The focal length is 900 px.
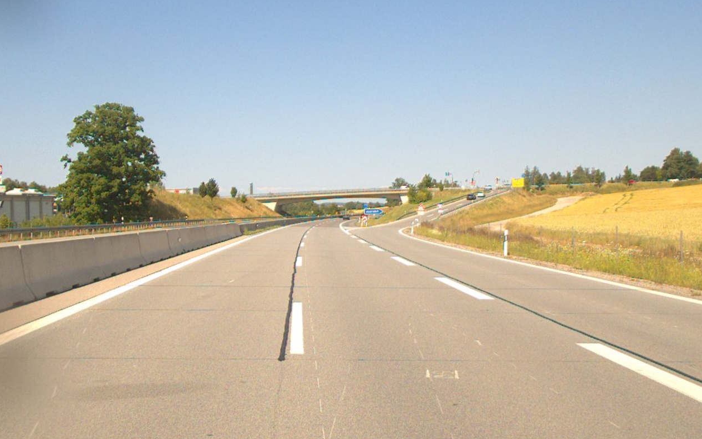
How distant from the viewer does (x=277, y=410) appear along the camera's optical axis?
7.10 metres

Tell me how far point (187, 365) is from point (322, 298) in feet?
25.7

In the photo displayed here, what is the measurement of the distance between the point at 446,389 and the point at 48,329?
615 cm

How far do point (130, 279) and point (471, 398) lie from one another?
586 inches

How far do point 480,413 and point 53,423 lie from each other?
3.25 meters

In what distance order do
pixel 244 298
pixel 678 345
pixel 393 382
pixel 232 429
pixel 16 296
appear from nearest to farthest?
pixel 232 429
pixel 393 382
pixel 678 345
pixel 16 296
pixel 244 298

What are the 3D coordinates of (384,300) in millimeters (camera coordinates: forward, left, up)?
(16386, -606, -1398)

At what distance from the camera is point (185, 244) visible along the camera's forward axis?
38.7 meters

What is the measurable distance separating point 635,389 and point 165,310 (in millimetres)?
8199

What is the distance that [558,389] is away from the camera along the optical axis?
26.7 ft

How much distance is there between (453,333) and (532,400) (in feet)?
13.8

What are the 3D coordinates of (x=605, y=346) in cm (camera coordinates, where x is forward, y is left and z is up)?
(1095, -307, -145)

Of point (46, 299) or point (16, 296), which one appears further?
point (46, 299)

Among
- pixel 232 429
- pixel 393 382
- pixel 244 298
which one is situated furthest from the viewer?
pixel 244 298

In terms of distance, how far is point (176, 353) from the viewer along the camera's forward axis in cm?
981

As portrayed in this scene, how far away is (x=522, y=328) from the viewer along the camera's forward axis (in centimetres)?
1261

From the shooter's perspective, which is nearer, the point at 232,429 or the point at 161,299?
the point at 232,429

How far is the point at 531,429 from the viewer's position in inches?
261

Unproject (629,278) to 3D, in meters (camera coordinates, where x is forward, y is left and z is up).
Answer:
(23.49, -7.21, -1.44)

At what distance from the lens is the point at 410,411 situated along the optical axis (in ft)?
23.3

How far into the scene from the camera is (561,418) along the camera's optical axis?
6975 millimetres

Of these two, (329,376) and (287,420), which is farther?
(329,376)

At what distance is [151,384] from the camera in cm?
810
